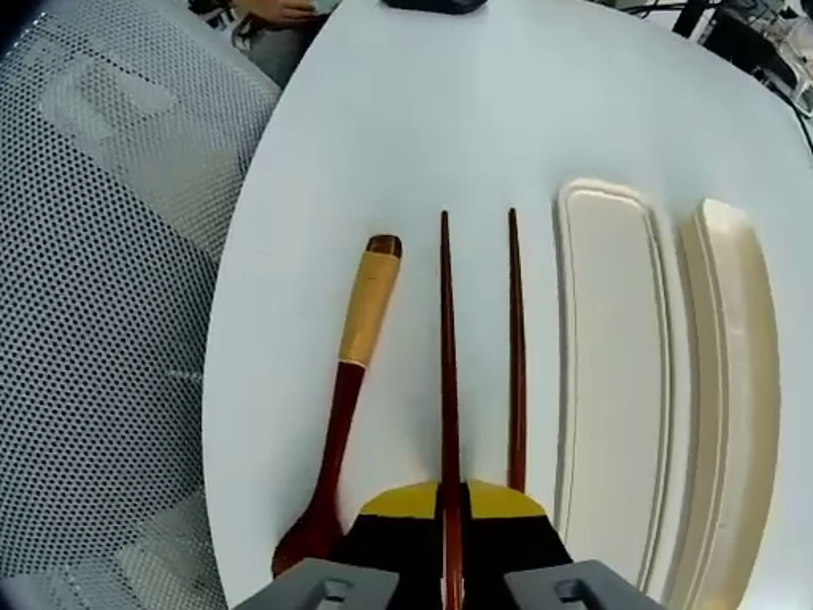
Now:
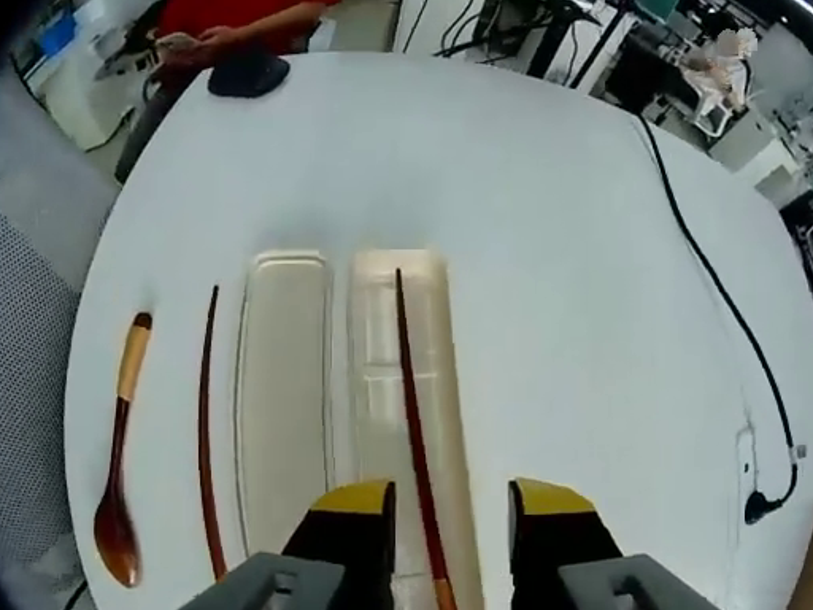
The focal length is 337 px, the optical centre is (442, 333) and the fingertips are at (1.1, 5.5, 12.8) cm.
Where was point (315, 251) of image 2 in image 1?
[632, 190]
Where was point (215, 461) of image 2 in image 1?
[534, 427]
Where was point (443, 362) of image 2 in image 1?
[753, 323]
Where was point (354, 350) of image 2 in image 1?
[695, 301]
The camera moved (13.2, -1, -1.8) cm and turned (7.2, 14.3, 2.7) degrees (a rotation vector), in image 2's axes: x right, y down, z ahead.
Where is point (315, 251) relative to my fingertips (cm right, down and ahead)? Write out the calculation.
Same point in image 1: (632, 190)
Lens distortion: too large to triangulate
Estimated depth ≈ 19.2 cm
Right of the camera ≈ -7.8 cm
Down from the camera ≈ -5.1 cm
From the fingertips = (right, down, depth) - fingertips = (-7.8, -5.1, 19.2) - (1.1, 5.5, 12.8) = (-8.9, -10.6, 6.4) cm
Would closing now pinch that exact spot? no
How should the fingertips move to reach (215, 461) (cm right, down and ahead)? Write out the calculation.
Same point in image 1: (534, 427)
Lens distortion: too large to triangulate
Estimated depth ≈ 14.2 cm
Right of the camera ≈ -12.3 cm
Down from the camera ≈ 6.9 cm
From the fingertips = (right, down, depth) - fingertips = (-12.3, 6.9, 14.2) - (1.1, 5.5, 12.8) = (-13.4, 1.4, 1.4) cm
Would closing now pinch that exact spot? no
